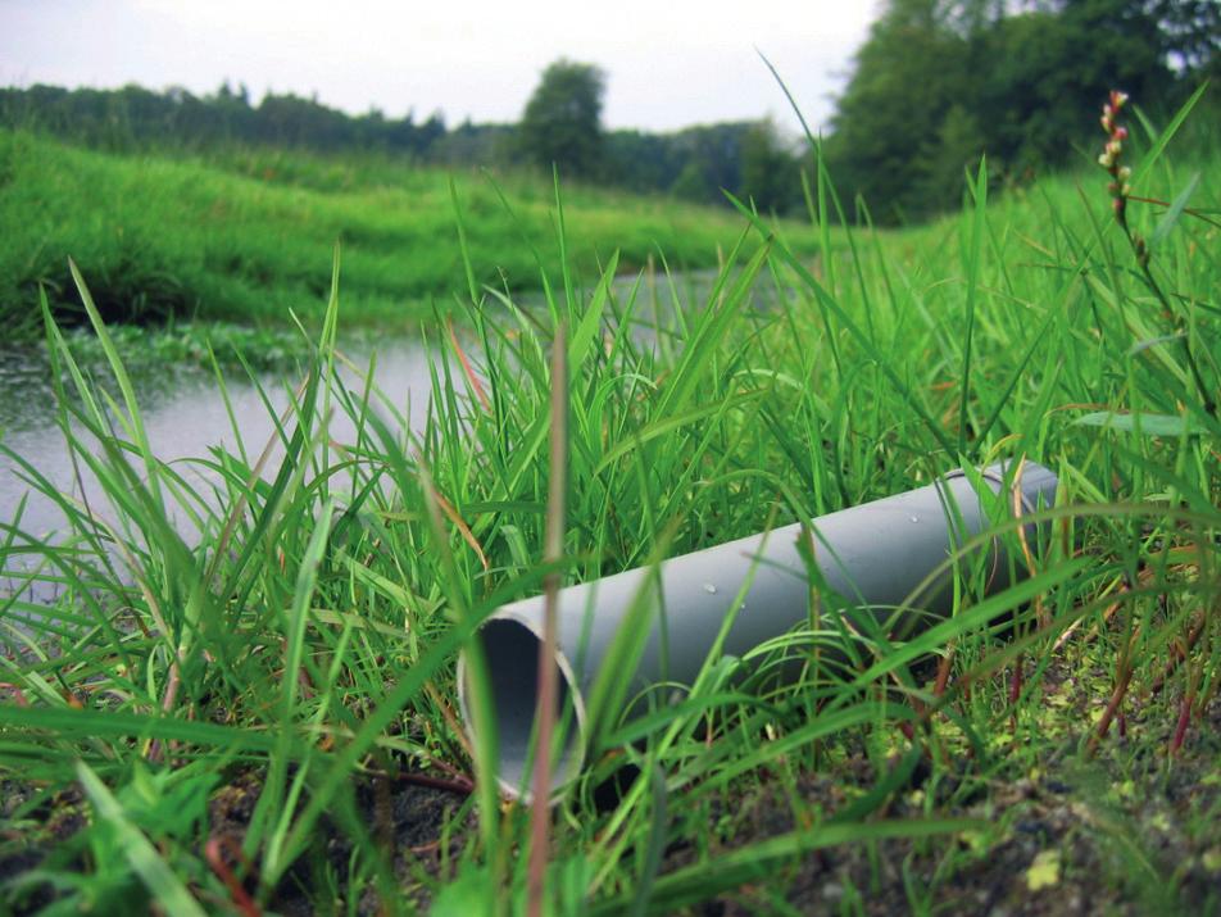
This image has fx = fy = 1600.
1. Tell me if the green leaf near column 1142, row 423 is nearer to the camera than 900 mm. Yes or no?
Yes.
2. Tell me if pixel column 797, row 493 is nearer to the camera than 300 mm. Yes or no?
No.
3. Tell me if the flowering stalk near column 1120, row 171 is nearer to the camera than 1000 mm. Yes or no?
Yes.
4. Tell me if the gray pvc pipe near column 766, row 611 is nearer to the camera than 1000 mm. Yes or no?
Yes.
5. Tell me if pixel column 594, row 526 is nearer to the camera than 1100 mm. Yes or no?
Yes.
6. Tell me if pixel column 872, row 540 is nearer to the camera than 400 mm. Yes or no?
No.
